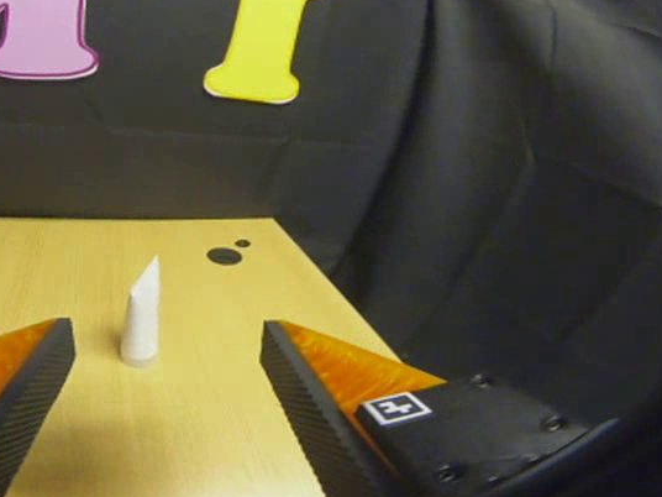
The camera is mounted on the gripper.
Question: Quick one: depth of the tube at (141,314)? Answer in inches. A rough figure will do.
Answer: 12 inches

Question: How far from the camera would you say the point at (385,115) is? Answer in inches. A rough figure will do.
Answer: 28 inches

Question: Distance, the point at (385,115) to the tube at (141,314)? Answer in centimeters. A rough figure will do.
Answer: 62 centimeters

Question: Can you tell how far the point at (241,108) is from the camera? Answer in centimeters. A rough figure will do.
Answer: 53 centimeters

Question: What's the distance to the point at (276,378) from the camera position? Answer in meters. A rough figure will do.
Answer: 0.13 meters

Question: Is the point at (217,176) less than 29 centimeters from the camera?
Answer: no

